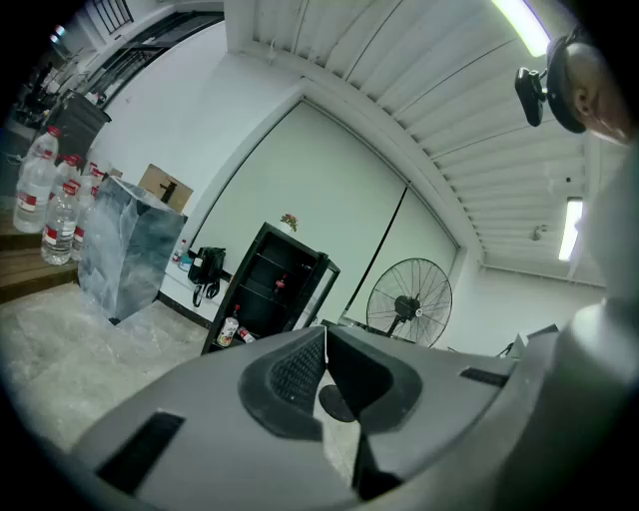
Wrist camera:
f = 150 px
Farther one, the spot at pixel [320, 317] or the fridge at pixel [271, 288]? spot at pixel [320, 317]
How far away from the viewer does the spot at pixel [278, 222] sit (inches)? 54.4
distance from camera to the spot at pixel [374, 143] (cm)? 162.3
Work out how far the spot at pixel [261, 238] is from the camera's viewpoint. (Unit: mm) 745
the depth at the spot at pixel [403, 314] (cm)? 102.7
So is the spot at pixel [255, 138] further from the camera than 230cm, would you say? Nope.
